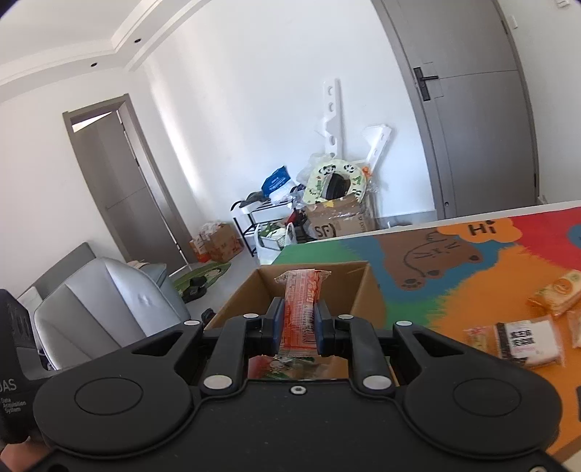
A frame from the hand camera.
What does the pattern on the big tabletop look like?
It has large, irregular patches of different colours, with a few leopard-like spotted areas.
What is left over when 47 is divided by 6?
The remainder is 5, because 6 times 7 is 42.
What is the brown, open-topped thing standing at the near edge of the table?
A cardboard box
Which is farther from the spot the photo was taken from, the counter seen at 490,280 or the spot seen at 300,309?
counter
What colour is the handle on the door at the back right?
Black
